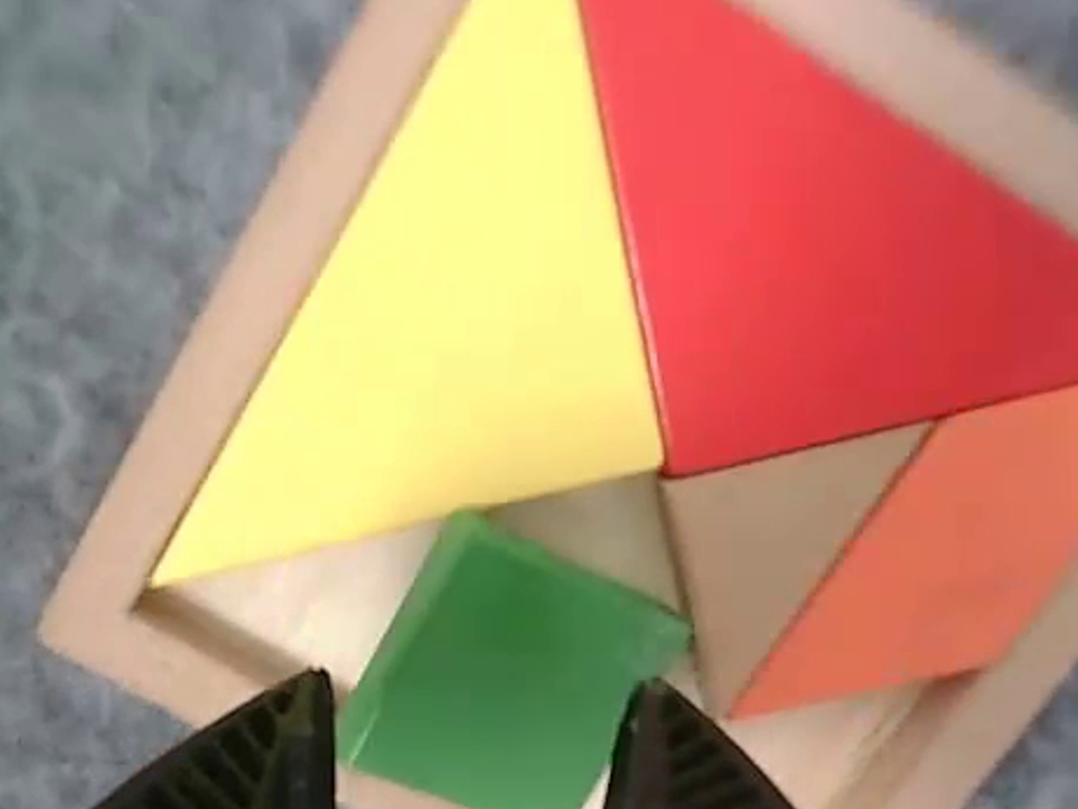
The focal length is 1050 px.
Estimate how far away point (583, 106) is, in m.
0.129
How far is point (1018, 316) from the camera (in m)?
0.131
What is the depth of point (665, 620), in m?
0.141
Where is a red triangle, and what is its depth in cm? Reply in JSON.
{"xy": [840, 284], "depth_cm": 13.1}
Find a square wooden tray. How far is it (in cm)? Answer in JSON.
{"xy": [880, 768], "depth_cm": 14.9}
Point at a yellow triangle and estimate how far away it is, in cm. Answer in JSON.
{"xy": [459, 365], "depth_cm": 13.6}
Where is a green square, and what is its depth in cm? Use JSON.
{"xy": [506, 667], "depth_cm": 14.2}
